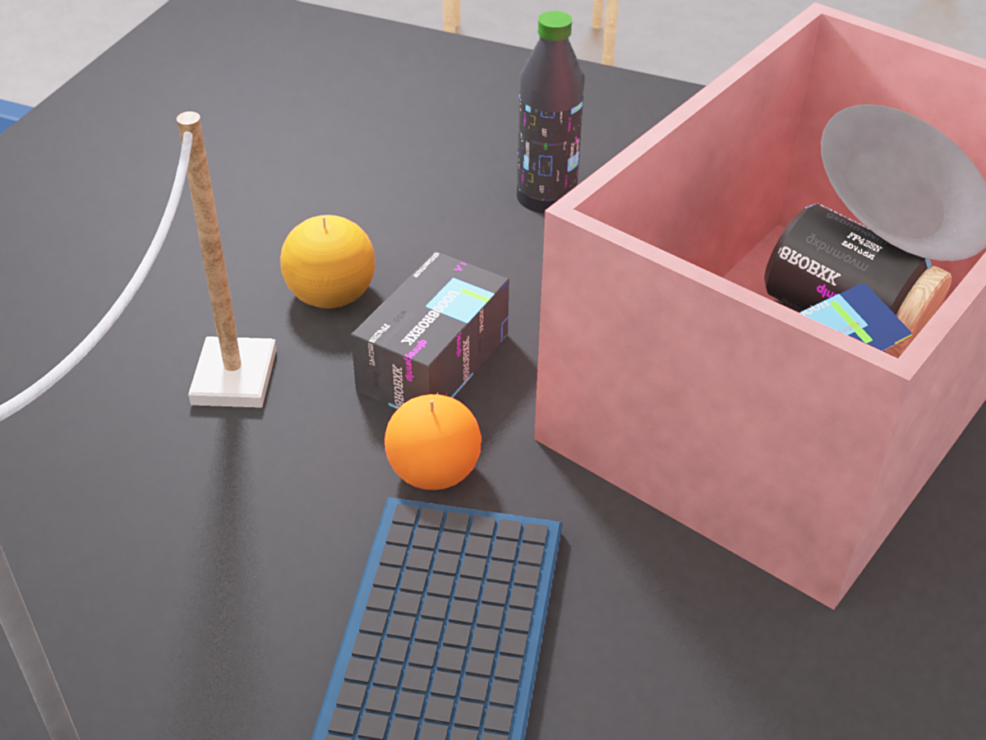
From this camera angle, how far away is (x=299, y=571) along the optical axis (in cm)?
89.1

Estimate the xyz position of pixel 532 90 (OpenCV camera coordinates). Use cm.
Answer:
(3.6, -24.9, 112.0)

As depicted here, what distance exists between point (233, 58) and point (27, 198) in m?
0.313

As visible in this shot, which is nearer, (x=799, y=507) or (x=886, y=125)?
(x=799, y=507)

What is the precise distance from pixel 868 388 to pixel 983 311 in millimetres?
138

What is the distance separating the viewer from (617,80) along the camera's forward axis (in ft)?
4.550

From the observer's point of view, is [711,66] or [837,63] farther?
[711,66]

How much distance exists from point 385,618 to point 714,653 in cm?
22.2

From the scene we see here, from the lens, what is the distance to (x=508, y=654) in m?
0.825

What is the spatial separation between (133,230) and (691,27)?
248.4 cm

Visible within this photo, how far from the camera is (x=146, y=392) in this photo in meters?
1.021

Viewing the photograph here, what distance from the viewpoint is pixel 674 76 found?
3183 millimetres

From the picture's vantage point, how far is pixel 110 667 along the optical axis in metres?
0.832

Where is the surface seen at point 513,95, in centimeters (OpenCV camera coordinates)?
(2.3, -29.7, 136.1)

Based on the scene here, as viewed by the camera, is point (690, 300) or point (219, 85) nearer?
point (690, 300)

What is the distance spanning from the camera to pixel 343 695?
31.46 inches

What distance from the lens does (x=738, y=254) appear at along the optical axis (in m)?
1.139

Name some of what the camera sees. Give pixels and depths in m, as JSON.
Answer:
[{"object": "bottle", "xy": [550, 116], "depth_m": 1.131}, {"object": "jar", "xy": [850, 261], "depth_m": 0.889}]
